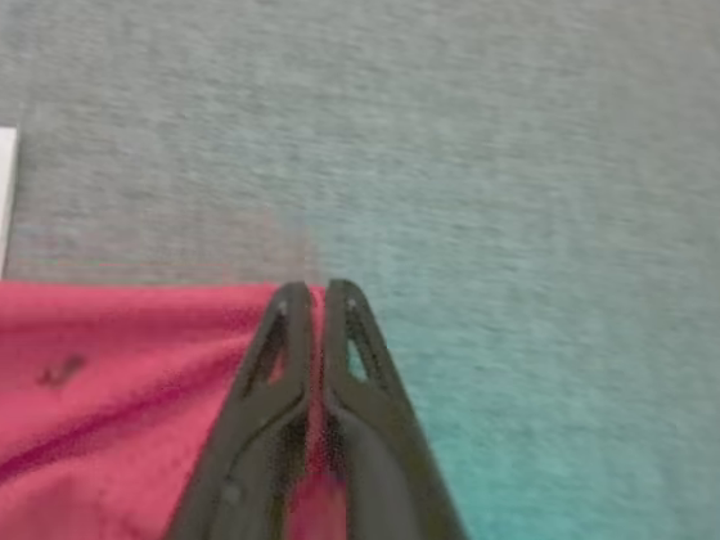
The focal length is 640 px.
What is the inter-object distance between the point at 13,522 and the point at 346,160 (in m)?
0.079

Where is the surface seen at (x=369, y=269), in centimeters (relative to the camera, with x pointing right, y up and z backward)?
(0.2, 0.0, -11.7)

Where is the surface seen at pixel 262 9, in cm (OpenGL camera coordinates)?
(-2.0, 5.4, -12.6)

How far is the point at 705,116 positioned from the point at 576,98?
3.6 cm

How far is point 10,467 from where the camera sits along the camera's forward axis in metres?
0.089

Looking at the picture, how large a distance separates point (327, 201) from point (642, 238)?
0.227ft

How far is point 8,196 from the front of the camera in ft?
0.320

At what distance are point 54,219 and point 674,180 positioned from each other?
0.130 m

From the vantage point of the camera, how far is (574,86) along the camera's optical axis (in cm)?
14.7

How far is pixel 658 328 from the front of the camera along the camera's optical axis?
0.443ft

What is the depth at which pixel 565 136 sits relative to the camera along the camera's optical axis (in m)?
0.141

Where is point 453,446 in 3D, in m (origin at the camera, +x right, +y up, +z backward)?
(0.016, -0.030, -0.114)

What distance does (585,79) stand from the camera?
14.9 cm

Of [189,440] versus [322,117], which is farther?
[322,117]

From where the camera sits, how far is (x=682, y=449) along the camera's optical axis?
0.129m

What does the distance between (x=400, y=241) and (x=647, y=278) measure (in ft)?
0.178

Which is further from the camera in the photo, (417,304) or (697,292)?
(697,292)

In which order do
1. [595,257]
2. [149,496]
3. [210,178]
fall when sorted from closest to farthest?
1. [149,496]
2. [210,178]
3. [595,257]

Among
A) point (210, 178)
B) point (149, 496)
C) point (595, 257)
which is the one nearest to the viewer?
point (149, 496)

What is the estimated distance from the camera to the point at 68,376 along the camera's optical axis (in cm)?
9.3

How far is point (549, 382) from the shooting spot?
0.123 metres

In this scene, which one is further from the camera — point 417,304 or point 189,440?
point 417,304

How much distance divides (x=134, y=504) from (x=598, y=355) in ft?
0.285
